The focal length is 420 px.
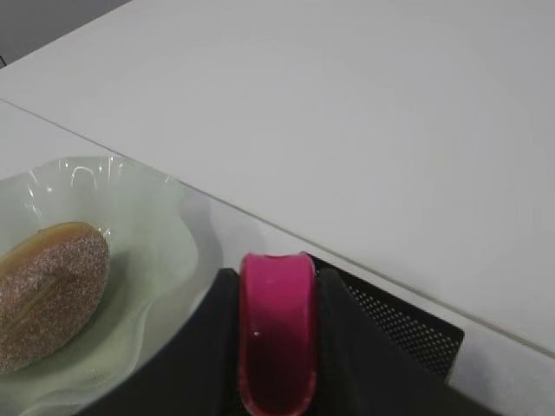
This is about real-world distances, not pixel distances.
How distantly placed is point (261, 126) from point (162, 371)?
39.1 centimetres

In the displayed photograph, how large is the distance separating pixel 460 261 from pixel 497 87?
23.4 cm

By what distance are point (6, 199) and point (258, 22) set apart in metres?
0.437

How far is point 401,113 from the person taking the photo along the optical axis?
0.433 metres

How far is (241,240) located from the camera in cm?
33.8

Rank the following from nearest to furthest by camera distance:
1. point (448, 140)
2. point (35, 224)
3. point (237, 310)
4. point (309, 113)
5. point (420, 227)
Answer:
1. point (237, 310)
2. point (420, 227)
3. point (35, 224)
4. point (448, 140)
5. point (309, 113)

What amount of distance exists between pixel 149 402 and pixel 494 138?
39.7 cm

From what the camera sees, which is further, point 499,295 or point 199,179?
point 199,179

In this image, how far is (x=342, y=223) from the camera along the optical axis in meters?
0.338

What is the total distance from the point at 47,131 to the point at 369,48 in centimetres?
40.0

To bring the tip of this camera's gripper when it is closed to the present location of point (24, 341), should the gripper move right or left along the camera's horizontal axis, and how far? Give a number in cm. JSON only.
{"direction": "left", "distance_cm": 15.2}

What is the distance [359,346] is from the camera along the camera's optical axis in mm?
79

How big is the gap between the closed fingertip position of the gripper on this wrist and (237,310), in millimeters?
26

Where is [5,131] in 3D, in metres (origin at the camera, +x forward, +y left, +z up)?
(0.510, 0.325, 0.072)

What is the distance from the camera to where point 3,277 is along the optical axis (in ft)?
0.847

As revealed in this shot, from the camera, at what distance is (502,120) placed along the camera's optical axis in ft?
1.325

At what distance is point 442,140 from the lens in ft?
1.294

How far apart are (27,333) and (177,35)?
504 mm

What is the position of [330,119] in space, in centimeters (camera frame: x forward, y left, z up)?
(44.2, -5.3, 7.5)

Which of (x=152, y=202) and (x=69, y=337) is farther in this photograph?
(x=152, y=202)

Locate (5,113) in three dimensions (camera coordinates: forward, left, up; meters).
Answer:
(0.542, 0.346, 0.099)

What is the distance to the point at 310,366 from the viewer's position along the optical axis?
10.1 centimetres

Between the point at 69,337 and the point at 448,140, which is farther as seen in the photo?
the point at 448,140

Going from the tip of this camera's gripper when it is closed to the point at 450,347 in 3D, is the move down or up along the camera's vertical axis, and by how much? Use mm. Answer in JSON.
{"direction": "down", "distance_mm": 30}

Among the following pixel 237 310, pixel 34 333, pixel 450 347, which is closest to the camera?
pixel 237 310

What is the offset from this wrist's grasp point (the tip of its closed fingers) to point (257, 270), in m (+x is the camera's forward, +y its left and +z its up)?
(-0.015, 0.004, 0.006)

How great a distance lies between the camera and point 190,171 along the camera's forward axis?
16.17 inches
